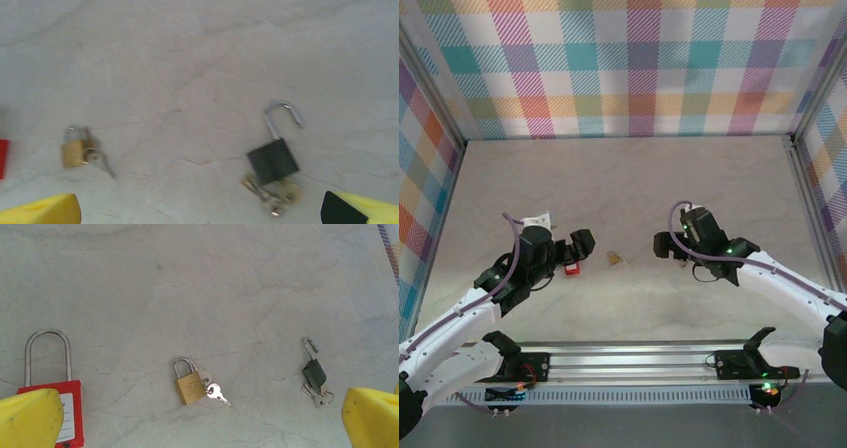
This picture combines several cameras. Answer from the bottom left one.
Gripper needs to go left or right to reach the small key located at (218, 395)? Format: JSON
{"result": "right"}
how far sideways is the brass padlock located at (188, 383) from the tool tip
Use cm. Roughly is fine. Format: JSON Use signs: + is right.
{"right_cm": -1}
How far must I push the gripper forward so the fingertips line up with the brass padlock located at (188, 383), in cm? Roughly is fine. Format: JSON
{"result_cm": 13}
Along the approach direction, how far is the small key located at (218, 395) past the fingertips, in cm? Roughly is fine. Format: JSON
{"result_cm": 14}
